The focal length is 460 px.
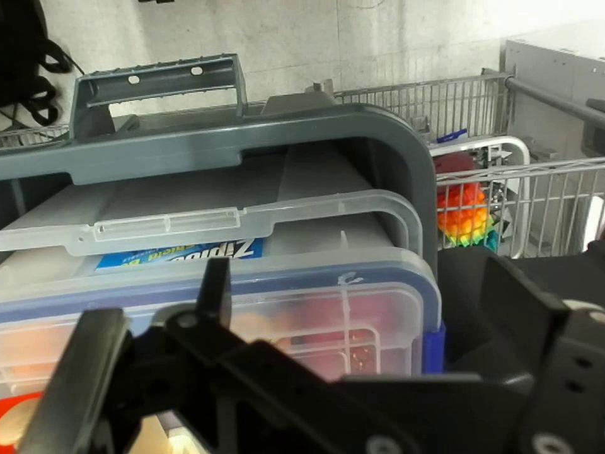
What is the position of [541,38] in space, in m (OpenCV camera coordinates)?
(0.614, -0.488, 1.235)

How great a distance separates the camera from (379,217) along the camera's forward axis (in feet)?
1.264

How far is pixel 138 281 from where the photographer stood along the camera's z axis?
1.026 ft

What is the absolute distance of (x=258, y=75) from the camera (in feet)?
4.215

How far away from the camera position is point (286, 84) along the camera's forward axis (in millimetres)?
1300

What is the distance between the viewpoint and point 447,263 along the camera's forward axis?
2.119ft

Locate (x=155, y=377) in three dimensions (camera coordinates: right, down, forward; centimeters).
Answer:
(-3.6, 3.7, 11.0)

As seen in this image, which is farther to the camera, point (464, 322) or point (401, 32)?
point (401, 32)

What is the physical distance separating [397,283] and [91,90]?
11.80 inches

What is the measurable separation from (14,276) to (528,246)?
3.762 ft

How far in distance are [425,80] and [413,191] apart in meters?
1.061

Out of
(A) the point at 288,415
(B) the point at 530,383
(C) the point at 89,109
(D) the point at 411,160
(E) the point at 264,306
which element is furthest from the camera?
(B) the point at 530,383

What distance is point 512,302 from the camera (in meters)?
0.145

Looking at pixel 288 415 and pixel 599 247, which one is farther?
pixel 599 247

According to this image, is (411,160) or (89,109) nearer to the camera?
(411,160)

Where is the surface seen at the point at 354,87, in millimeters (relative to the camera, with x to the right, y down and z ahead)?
(145, -392, 1314)

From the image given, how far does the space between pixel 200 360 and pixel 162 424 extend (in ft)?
0.979

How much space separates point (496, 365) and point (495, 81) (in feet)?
3.298

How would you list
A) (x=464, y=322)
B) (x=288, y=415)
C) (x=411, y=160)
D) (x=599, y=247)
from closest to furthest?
(x=288, y=415)
(x=411, y=160)
(x=464, y=322)
(x=599, y=247)

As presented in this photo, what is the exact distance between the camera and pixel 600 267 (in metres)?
0.654

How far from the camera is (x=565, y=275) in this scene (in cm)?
63.4

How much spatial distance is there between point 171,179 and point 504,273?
41.7 cm

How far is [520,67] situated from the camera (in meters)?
1.193
